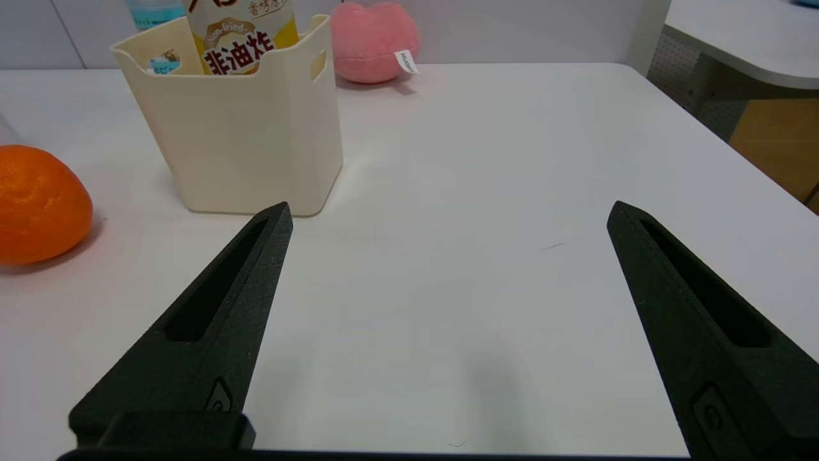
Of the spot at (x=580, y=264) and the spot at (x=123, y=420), the spot at (x=580, y=264) is lower.
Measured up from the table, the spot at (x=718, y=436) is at 11.6 cm.
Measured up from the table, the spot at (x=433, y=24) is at 5.4 cm.
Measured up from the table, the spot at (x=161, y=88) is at 10.2 cm.
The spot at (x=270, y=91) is 10.0 cm above the table.
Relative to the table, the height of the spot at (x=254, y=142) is 6.5 cm.
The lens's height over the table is 18.7 cm.
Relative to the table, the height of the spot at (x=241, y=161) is 4.9 cm.
